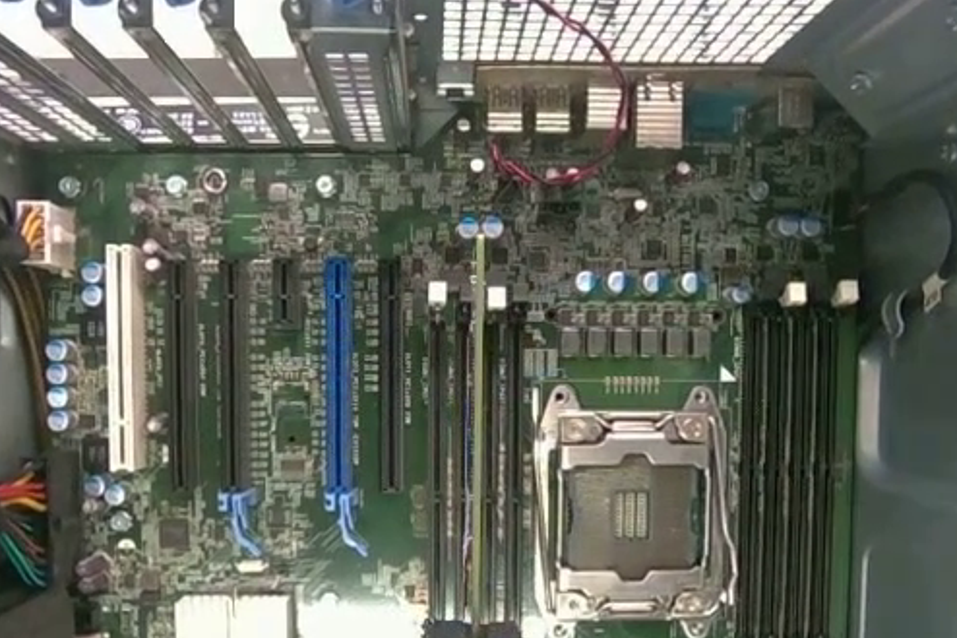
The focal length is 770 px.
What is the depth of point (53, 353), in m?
0.293
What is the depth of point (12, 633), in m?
0.243
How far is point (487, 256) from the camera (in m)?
0.302
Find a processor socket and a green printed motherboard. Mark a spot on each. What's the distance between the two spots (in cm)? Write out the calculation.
Processor socket: at (634, 540), depth ≈ 30.6 cm
Green printed motherboard: at (390, 394), depth ≈ 30.3 cm
Difference across the image ≈ 11.4 cm
Depth difference = 30.6 - 30.3 = 0.3 cm
Distance = √(difference across the image² + depth difference²) = √(11.4² + 0.3²) = 11.4 cm
